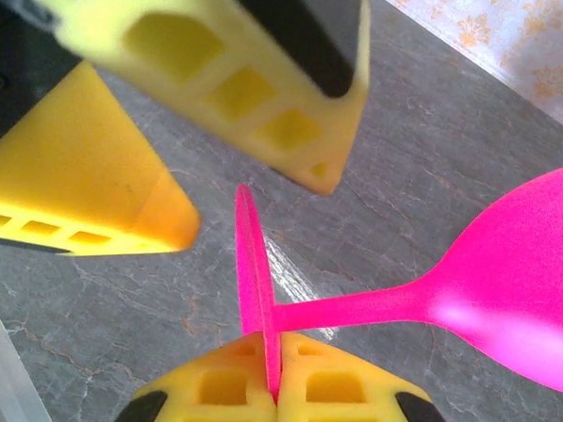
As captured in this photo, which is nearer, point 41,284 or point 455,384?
point 41,284

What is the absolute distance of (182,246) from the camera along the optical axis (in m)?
0.116

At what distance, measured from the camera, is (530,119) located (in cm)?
54.3

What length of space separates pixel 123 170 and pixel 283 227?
0.712ft

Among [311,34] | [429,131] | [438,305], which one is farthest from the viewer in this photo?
[429,131]

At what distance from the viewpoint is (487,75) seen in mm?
594

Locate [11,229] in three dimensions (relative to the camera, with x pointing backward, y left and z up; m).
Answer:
(-0.086, 0.064, -0.004)

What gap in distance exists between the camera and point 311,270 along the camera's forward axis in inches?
11.48

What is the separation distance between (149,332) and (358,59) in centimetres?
22.6

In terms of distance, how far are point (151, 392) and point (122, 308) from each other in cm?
19.4

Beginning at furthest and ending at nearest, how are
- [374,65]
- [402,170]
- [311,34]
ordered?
[374,65] → [402,170] → [311,34]

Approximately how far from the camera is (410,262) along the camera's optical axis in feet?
1.056

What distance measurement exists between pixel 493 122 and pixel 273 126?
0.547 m

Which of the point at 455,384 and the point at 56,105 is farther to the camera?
the point at 455,384

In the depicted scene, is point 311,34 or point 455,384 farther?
point 455,384

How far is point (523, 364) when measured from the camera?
99mm

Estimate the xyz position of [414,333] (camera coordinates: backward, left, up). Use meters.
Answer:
(-0.281, -0.102, -0.094)

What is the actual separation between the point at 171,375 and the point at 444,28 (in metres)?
0.718

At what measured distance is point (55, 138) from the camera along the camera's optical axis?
0.083 m

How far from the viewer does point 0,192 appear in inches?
2.98

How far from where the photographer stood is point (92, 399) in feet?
0.671

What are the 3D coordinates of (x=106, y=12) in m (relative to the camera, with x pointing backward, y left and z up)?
(-0.039, 0.019, 0.021)

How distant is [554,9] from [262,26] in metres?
0.663
